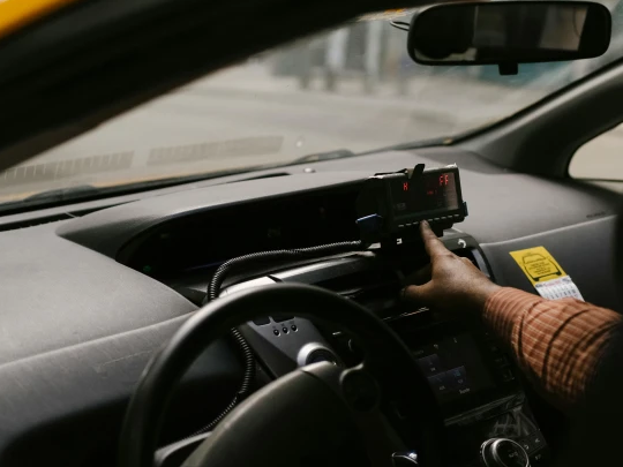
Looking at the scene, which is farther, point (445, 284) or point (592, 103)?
point (592, 103)

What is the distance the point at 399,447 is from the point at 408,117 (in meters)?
11.2

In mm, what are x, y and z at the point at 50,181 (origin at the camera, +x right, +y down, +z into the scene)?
(-902, -180, 3285)

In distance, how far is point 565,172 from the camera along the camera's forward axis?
4000 millimetres

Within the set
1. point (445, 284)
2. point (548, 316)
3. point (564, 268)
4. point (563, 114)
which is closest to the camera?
point (548, 316)

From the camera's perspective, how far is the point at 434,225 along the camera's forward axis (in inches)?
108

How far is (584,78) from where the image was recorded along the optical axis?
3.87 metres

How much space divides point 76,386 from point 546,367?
3.38 ft

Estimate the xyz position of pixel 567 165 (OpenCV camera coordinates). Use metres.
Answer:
(1.10, -0.29, 4.00)

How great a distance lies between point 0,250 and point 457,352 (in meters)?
1.33

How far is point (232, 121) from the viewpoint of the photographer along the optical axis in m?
11.6

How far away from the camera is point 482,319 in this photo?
7.87ft

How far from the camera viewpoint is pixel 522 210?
3.52 metres

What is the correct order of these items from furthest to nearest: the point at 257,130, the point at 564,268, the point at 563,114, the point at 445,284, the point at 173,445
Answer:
the point at 257,130 > the point at 563,114 > the point at 564,268 > the point at 445,284 > the point at 173,445

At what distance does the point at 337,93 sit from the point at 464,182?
11.1m

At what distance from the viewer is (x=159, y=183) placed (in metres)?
3.41

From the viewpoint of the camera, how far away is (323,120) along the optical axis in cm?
1245

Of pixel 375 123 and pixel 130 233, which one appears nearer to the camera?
pixel 130 233

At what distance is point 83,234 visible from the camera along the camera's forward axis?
279cm

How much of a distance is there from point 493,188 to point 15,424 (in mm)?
2241

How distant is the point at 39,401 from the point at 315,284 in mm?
832

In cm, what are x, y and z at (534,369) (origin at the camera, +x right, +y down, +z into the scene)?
(50, 31, 210)

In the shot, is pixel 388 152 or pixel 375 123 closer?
pixel 388 152
